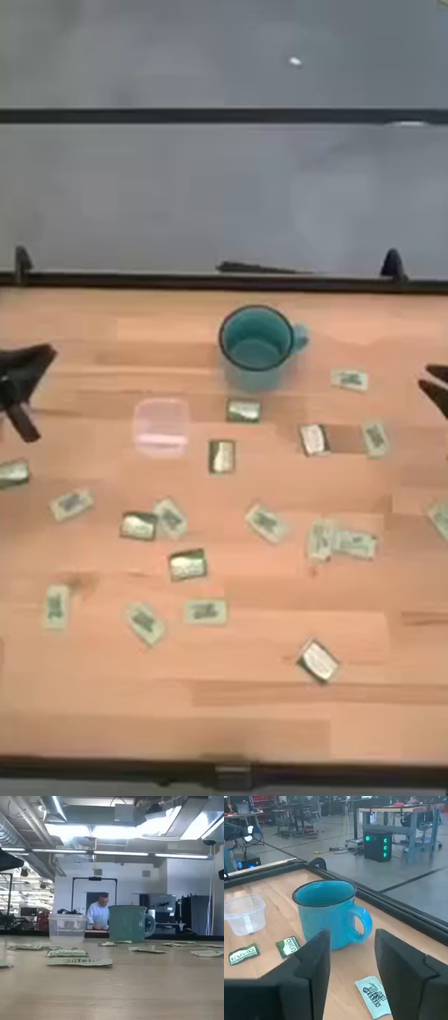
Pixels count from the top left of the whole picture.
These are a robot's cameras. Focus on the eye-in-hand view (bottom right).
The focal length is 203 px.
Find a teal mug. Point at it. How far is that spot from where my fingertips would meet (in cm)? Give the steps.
Where the fingertips would meet: pixel (352, 942), depth ≈ 10.9 cm
Teal mug: pixel (324, 914), depth ≈ 32.2 cm
Forward = object depth − fingertip depth = 32.2 − 10.9 = 21.3 cm
Right of the fingertips ≈ -2.4 cm
Down from the fingertips ≈ -0.7 cm
Total distance = √(forward² + right² + down²) = √(21.3² + (-2.4)² + (-0.7)²) = 21.4 cm
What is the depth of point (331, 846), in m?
4.338
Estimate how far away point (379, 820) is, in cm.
372.7
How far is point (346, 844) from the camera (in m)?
4.331
